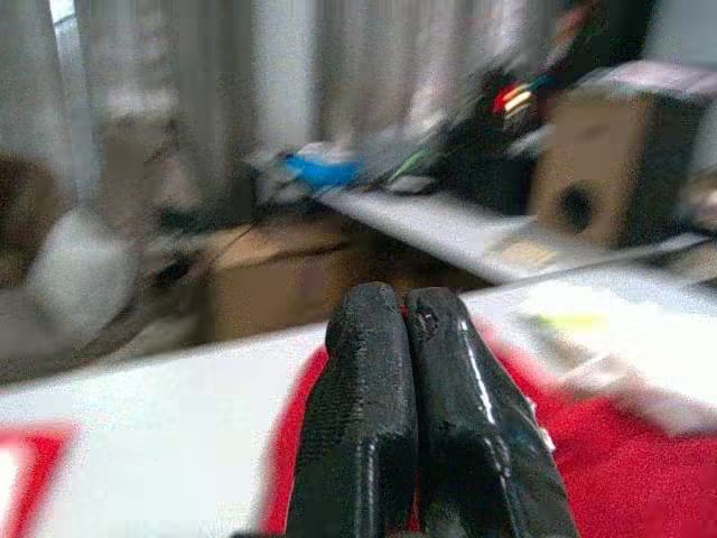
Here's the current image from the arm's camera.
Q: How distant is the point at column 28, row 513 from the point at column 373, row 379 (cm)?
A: About 38.4 cm
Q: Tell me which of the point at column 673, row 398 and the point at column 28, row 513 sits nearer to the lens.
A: The point at column 28, row 513
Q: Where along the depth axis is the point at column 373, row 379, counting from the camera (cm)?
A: About 6.4 cm
